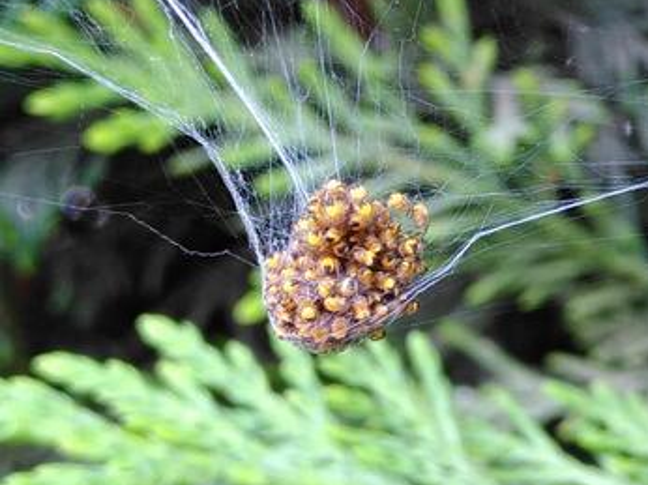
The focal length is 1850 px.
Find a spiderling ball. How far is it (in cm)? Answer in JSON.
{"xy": [345, 268], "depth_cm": 18.7}
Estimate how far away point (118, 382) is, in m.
0.227
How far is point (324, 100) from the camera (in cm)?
22.5
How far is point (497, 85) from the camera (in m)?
0.245
